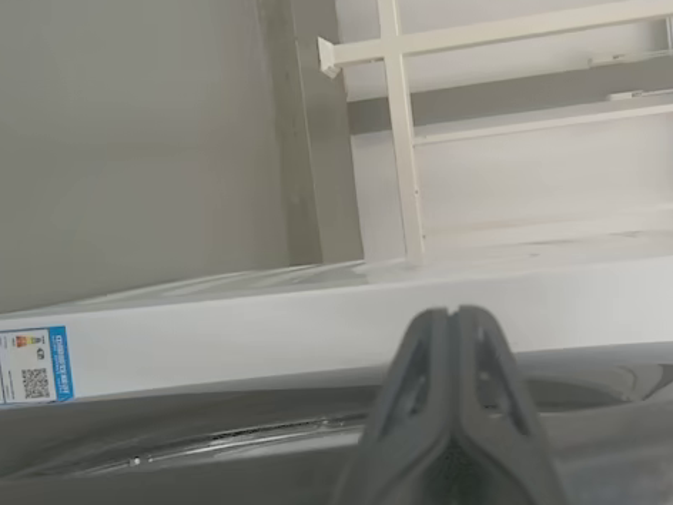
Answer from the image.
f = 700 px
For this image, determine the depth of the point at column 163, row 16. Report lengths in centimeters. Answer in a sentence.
Relative to the camera, the point at column 163, row 16 sits at a depth of 96.7 centimeters.
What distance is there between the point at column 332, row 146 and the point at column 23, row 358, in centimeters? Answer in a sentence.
Measured in 3D, the distance from the point at column 332, row 146 to the point at column 23, row 358 is 68.9 centimeters.
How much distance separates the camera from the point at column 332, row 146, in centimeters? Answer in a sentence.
The point at column 332, row 146 has a depth from the camera of 121.0 centimeters.
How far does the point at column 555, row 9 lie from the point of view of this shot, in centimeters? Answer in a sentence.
From where the picture was taken, the point at column 555, row 9 is about 111.1 centimeters away.
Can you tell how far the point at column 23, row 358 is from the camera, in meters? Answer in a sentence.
The point at column 23, row 358 has a depth from the camera of 0.624 meters.
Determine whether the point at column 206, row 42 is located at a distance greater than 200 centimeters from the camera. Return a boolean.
False
